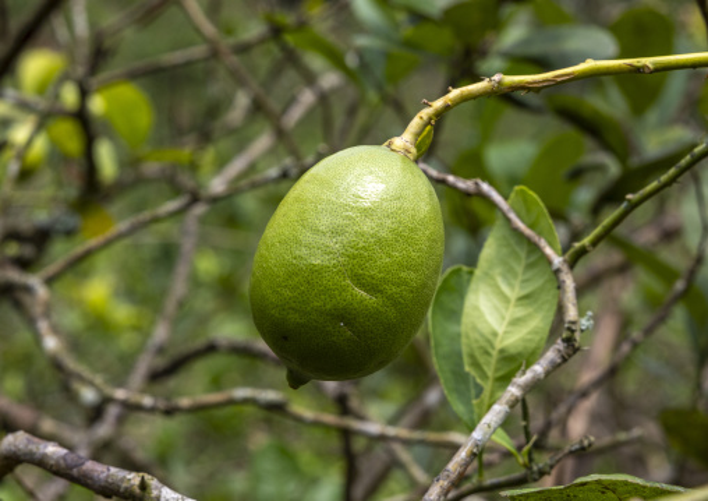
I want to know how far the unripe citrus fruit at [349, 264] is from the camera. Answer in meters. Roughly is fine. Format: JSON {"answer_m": 0.33}
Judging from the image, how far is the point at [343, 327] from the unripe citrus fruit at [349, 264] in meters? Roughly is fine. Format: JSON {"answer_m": 0.02}
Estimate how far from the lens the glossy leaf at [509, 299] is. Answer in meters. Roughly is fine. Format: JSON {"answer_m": 0.37}
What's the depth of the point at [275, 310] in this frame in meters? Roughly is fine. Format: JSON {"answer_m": 0.34}
